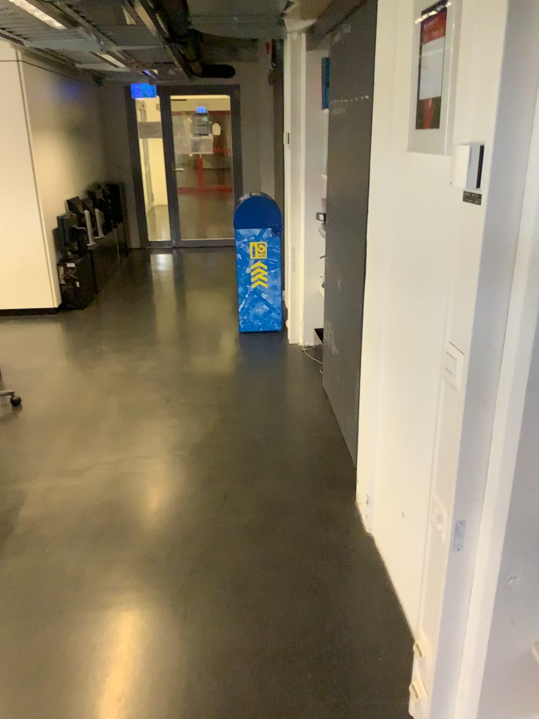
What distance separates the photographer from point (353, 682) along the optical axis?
5.85ft

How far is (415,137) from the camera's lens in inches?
65.7

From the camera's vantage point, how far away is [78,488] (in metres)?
2.77

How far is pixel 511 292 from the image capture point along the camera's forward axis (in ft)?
3.62

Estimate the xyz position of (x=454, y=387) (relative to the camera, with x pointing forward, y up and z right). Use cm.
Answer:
(126, -8, 39)

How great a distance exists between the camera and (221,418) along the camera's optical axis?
343 centimetres

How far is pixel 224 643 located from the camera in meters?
1.93

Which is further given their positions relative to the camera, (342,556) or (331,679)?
(342,556)

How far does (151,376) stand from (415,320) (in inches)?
102

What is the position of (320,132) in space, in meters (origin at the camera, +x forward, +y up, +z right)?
(4.04, 1.49, 0.35)

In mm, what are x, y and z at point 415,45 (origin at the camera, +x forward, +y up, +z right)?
(1618, 832, 399)

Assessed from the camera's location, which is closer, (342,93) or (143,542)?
(143,542)

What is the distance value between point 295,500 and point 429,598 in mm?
1268

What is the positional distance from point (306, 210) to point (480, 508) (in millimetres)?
3363

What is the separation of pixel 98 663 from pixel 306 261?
3173 millimetres

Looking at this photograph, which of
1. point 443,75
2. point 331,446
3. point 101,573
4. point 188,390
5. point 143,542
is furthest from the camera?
point 188,390

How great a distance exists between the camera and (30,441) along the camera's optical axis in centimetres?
320

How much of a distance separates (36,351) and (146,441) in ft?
5.66

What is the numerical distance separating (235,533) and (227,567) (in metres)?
0.20

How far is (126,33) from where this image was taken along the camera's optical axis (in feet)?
12.3

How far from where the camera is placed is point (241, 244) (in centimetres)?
463

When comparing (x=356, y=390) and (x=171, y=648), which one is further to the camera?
(x=356, y=390)

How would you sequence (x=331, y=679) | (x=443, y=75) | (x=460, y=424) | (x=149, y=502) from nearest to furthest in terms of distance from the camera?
1. (x=460, y=424)
2. (x=443, y=75)
3. (x=331, y=679)
4. (x=149, y=502)
